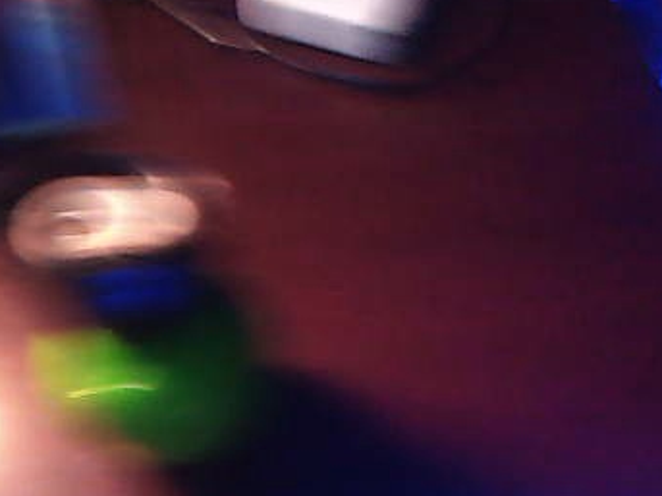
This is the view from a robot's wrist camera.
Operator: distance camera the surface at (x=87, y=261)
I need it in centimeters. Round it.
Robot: 28 centimeters
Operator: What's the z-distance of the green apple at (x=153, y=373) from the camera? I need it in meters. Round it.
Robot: 0.30 meters
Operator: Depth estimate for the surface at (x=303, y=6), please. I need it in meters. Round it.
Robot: 0.51 meters
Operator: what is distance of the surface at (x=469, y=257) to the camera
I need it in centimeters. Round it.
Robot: 42 centimeters
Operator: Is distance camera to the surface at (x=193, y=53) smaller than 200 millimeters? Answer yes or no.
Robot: no
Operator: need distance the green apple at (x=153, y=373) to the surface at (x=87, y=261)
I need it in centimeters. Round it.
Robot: 5 centimeters
